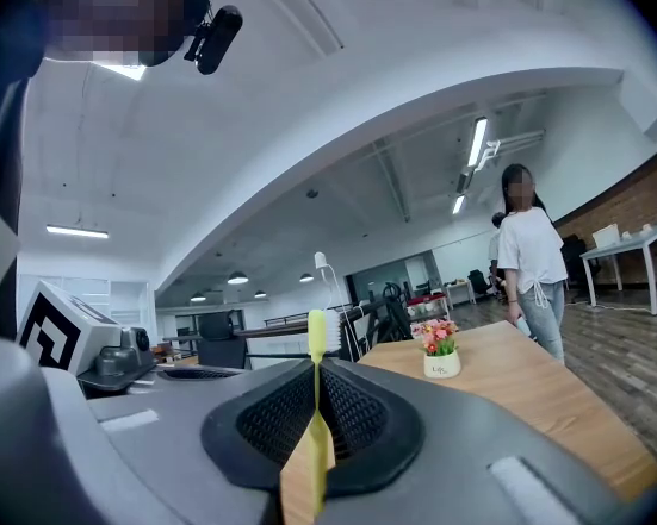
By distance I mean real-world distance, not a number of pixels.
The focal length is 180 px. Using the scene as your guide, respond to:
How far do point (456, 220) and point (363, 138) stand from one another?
5081 millimetres

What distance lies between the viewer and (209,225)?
1828 mm

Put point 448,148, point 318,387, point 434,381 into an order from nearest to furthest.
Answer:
point 318,387 → point 434,381 → point 448,148

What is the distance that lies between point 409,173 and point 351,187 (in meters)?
1.272

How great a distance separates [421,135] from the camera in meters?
2.443

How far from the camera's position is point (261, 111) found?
1.391 meters

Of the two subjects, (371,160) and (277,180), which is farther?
(371,160)

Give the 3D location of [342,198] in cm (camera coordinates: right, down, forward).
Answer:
(30.9, -137.2, 371.7)

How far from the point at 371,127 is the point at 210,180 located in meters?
2.084

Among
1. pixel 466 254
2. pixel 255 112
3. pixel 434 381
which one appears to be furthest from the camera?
pixel 466 254

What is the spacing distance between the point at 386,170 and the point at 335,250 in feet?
10.128

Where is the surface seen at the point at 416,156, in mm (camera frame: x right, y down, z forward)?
(1655, -1989, 2933)

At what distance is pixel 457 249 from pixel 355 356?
5203 millimetres

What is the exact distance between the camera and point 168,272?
2.525 meters

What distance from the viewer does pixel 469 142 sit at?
254.9 centimetres

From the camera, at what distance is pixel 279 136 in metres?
1.430

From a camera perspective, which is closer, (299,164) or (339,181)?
(299,164)

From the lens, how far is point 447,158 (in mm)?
3015

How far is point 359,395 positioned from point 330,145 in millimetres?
1369

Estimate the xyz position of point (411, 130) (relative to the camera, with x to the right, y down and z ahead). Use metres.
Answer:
(1.238, -1.952, 2.201)

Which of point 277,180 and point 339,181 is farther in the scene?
point 339,181

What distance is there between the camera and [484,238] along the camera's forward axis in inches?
168.71

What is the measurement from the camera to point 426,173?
342.1 cm
